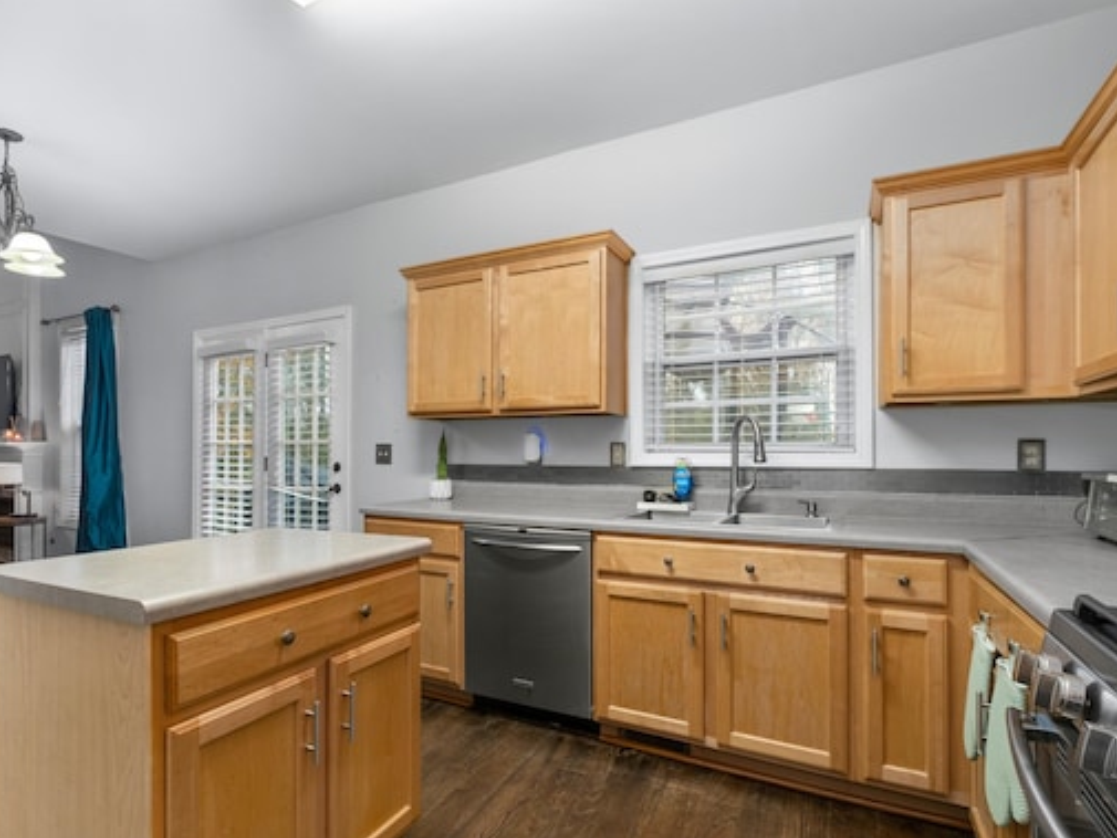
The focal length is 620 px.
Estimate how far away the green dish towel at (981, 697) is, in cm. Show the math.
Edges: (986, 619), (971, 760)
True span ≈ 34.2 cm
Span in pixels = √((986 - 971)² + (760 - 619)²) = 142 px
Depth = focal length × true span / span in pixels = 620 × 34.2 / 142 = 149.3 cm
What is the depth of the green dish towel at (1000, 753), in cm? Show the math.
Edges: (1003, 657), (1007, 825)
True span ≈ 34.5 cm
Span in pixels = √((1007 - 1003)² + (825 - 657)²) = 168 px
Depth = focal length × true span / span in pixels = 620 × 34.5 / 168 = 127.3 cm
